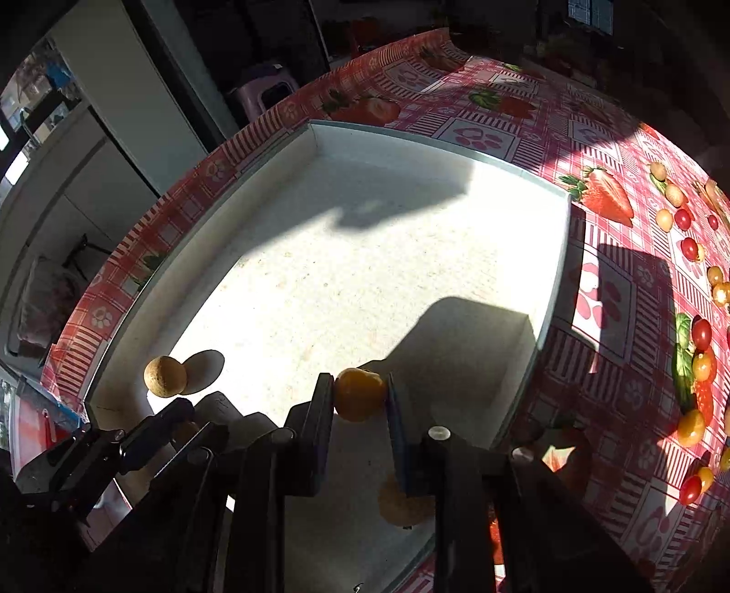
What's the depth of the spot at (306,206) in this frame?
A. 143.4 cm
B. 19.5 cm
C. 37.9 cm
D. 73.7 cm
B. 19.5 cm
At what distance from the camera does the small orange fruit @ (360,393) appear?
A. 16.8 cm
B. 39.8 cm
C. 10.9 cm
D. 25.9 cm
C. 10.9 cm
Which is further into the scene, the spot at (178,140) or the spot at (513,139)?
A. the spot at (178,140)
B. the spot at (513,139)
A. the spot at (178,140)
